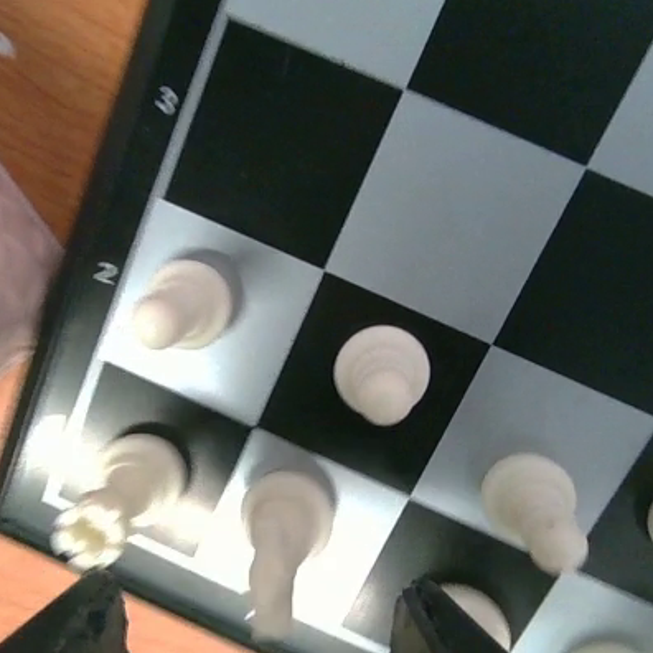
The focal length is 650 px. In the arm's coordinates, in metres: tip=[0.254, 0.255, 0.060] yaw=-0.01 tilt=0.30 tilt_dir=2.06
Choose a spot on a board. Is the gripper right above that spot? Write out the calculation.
Board: pixel (533, 180)
Spot straight below the gripper: (276, 567)
Error right in the picture ~ 0.039 m
Error up in the picture ~ 0.061 m
Picture right, in the arm's axes = (cos(yaw), sin(yaw)) = (cos(-0.01), sin(-0.01)) = (1.000, -0.010)
Picture up, in the arm's axes = (-sin(yaw), cos(yaw)) = (0.010, 1.000)
Move = error right * picture right + error up * picture up = 0.039 * (1.000, -0.010) + 0.061 * (0.010, 1.000) = (0.040, 0.061) m
New position = tip + move = (0.254, 0.255) + (0.040, 0.061) = (0.294, 0.316) m
Length of the move = sqrt(0.040**2 + 0.061**2) = 0.073 m
Lined up (within 0.02 m)? 0.073 >= 0.02, so no
